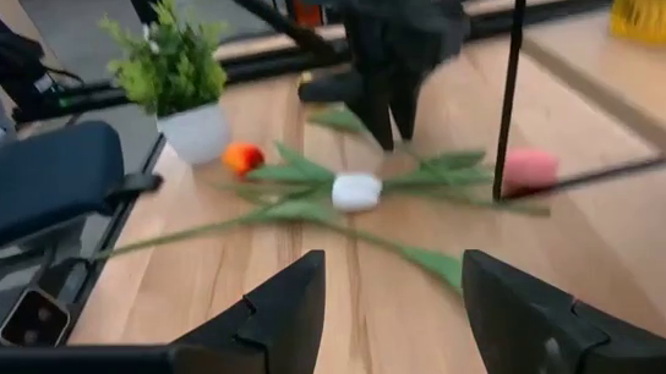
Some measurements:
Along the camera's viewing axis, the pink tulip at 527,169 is 331 mm out.
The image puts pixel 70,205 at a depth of 984 mm.
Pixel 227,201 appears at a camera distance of 407 mm.
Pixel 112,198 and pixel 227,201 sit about 141 mm from each other.
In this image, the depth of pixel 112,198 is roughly 446 mm.
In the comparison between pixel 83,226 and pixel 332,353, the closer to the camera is pixel 332,353.
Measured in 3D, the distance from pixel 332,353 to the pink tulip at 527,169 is 221 mm.
